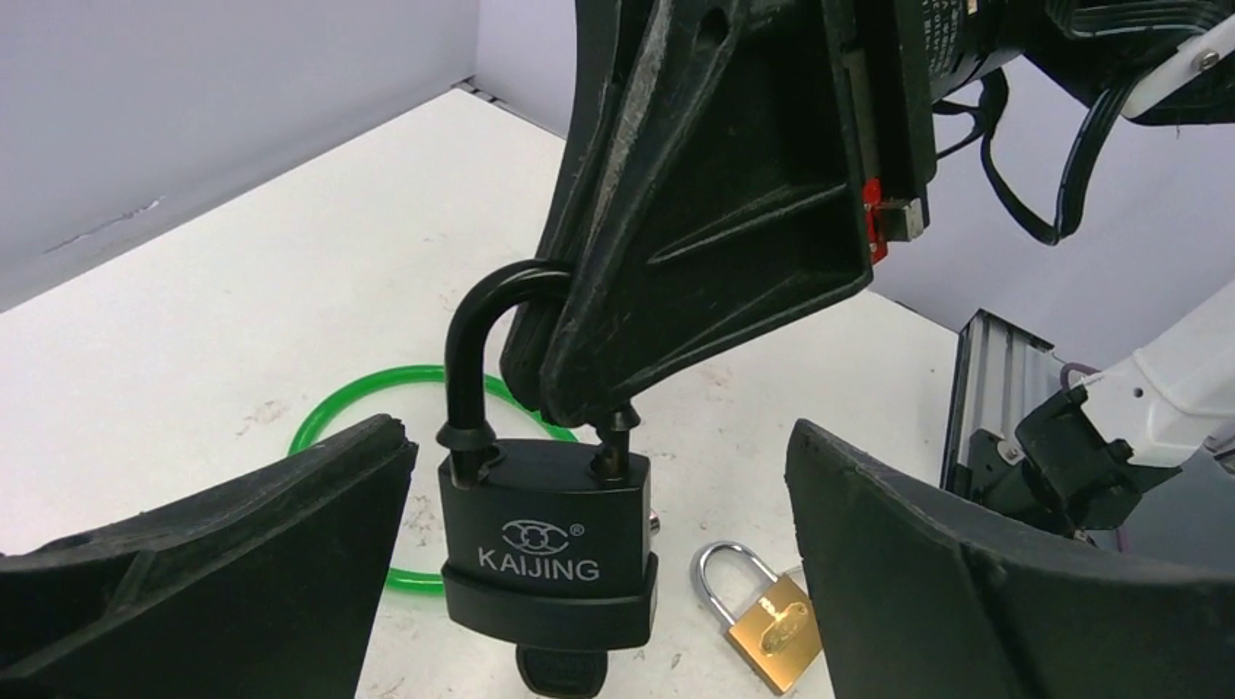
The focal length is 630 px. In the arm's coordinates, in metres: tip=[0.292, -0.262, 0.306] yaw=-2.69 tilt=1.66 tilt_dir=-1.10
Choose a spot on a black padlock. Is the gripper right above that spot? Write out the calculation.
Black padlock: at (546, 501)
Going straight down, the gripper lands at: (592, 428)
Error right in the image ≈ -0.007 m
Error up in the image ≈ -0.015 m
Image right, in the arm's axes = (cos(yaw), sin(yaw)) = (cos(-2.69), sin(-2.69)) = (-0.900, -0.436)
Image up, in the arm's axes = (-sin(yaw), cos(yaw)) = (0.436, -0.900)
Move = error right * image right + error up * image up = -0.007 * (-0.900, -0.436) + (-0.015) * (0.436, -0.900) = (0.000, 0.017) m
Goal = tip + move = (0.292, -0.262) + (0.000, 0.017) = (0.292, -0.245) m
Distance to move = sqrt(0.000^2 + 0.017^2) = 0.017 m
Lined up (within 0.02 m)? 0.017 < 0.02, so yes
